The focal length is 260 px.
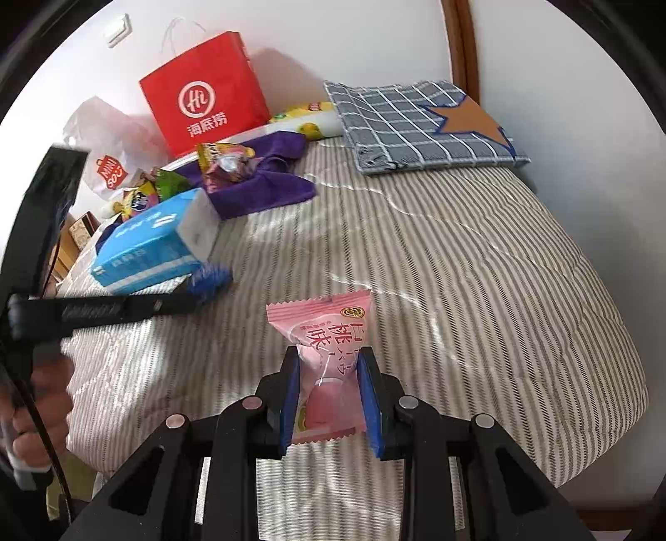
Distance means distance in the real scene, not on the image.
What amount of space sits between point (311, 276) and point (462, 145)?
0.268 meters

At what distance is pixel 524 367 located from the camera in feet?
0.398

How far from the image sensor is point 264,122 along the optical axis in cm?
43.1

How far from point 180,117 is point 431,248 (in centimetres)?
54.3

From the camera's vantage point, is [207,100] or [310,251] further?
[207,100]

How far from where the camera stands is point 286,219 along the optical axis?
0.258 metres

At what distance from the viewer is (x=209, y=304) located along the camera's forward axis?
20.4cm

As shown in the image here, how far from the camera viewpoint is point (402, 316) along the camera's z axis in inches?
6.44

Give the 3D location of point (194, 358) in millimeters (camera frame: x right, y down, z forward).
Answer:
(-103, 53, 172)

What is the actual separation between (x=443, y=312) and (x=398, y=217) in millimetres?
110

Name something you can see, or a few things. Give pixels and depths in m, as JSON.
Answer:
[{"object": "shiny pink pillow-shaped sweet packet", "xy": [328, 357], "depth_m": 0.105}]

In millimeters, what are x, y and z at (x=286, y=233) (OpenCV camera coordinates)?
(-41, -54, 244)

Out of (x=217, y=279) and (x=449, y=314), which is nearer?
(x=449, y=314)

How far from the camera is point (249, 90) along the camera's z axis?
0.359 meters

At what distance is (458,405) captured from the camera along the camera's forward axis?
0.120 m

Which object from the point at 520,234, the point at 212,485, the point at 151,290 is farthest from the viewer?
the point at 151,290

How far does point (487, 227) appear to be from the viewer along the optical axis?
7.95 inches

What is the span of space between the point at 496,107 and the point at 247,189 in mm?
533
